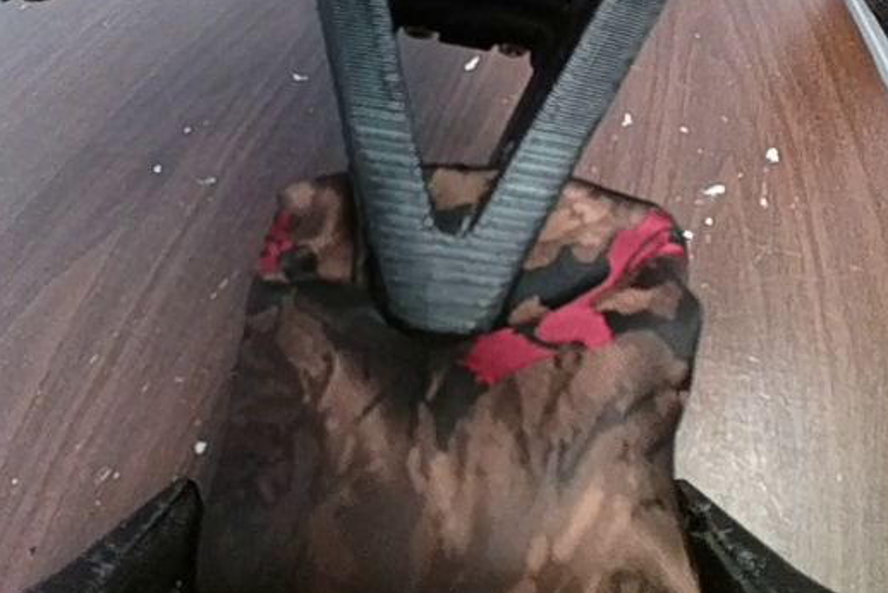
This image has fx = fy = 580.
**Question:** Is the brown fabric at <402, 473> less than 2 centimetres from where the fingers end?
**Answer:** no

